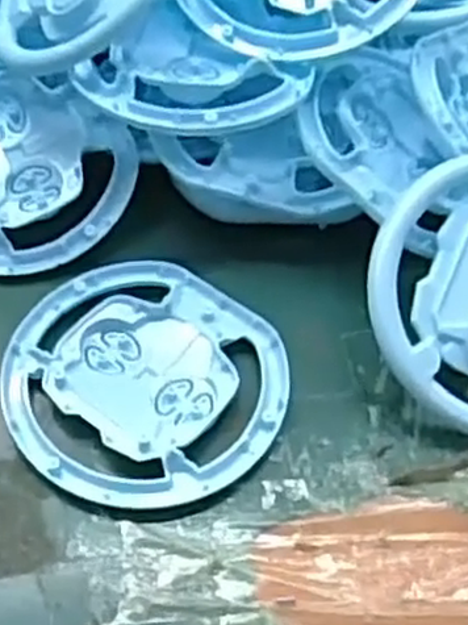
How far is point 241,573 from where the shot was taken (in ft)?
0.99

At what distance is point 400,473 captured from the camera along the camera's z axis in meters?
0.33

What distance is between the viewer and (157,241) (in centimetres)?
38.7

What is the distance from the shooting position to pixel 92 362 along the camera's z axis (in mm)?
345

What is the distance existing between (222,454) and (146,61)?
0.510 ft

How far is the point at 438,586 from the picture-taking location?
30.7 cm

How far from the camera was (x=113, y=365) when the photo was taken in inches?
13.67

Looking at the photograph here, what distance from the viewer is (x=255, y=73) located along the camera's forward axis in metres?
0.36

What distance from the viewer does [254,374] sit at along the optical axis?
0.35 meters

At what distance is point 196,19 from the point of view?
37.9 cm

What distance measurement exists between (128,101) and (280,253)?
0.09 m

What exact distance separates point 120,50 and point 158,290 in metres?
0.09

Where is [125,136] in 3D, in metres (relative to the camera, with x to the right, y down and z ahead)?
(-0.046, -0.073, 0.388)

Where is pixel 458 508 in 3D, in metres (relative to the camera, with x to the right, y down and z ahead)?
(0.077, 0.068, 0.324)

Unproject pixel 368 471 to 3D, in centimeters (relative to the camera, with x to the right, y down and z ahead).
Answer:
(4.7, 5.7, 32.8)

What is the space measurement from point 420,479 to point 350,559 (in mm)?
40

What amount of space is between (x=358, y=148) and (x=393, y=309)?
0.233 feet

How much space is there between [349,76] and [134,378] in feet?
0.52
